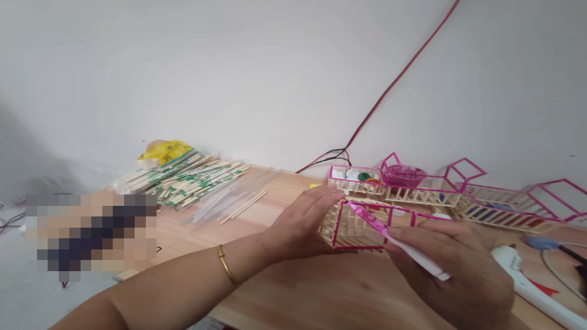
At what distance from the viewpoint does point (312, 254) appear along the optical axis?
0.279 metres

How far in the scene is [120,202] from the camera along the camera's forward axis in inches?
19.37

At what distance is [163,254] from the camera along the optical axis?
0.294 meters

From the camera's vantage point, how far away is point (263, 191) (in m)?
0.462

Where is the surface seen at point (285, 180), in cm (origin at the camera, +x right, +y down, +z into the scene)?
(-2.6, 5.3, 52.1)

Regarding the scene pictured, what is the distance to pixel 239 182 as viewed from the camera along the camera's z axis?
47.2 cm

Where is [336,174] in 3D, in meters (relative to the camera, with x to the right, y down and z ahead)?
(0.097, 0.028, 0.479)

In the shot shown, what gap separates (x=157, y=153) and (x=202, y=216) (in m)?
0.232

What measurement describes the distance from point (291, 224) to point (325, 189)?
0.270ft

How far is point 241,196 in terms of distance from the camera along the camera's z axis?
43.4cm

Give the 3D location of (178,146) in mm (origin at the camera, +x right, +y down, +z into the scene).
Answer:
(-309, -66, 452)

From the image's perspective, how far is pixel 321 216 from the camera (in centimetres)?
26.7

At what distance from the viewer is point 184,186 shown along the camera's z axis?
42.2cm

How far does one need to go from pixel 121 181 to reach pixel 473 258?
22.42 inches

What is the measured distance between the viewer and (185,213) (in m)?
0.370
